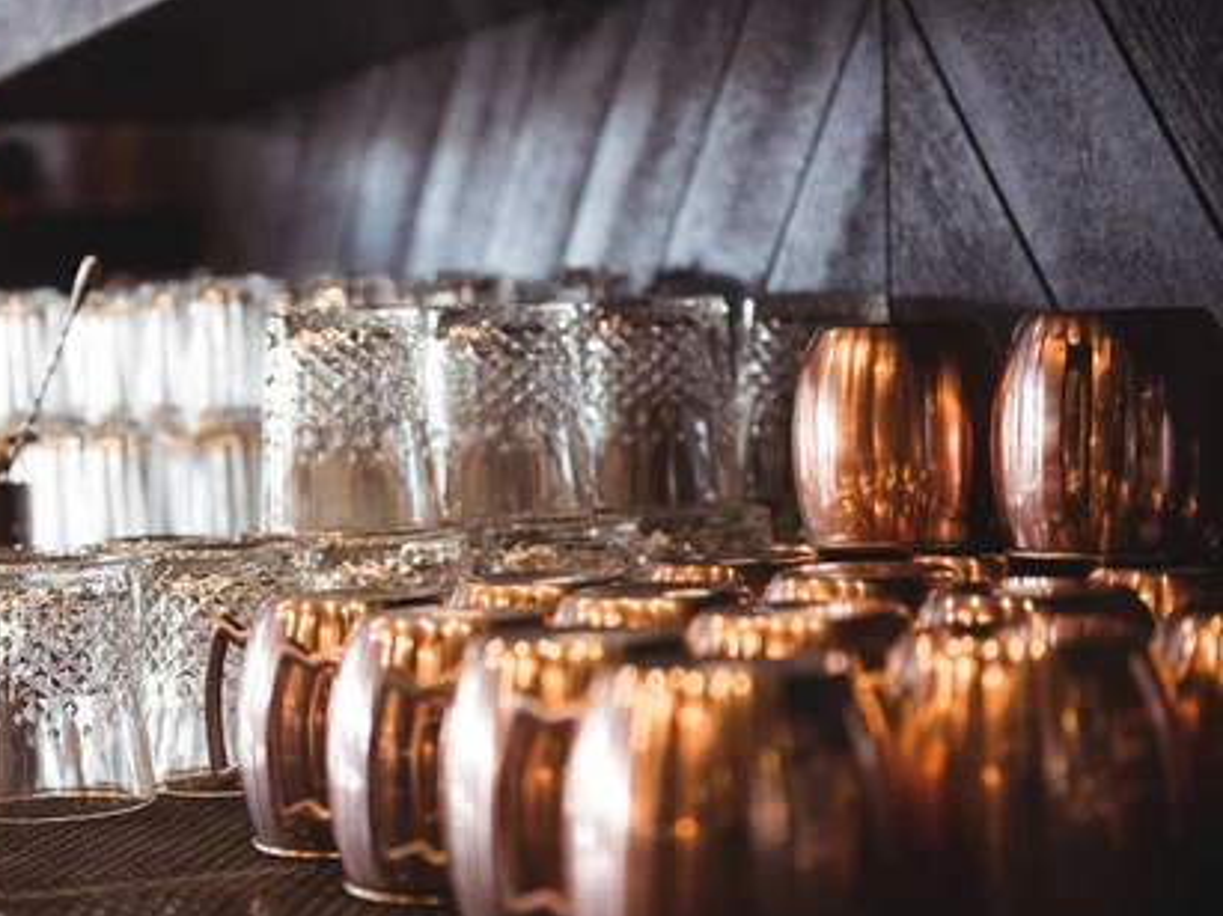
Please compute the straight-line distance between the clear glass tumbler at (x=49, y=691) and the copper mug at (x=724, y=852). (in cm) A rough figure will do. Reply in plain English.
I'd say 39 centimeters.
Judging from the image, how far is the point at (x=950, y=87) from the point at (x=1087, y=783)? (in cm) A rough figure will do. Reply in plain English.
Around 56 centimeters, point to point.
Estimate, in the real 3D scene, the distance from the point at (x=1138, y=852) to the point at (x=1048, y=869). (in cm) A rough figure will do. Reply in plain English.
About 3 centimeters apart.
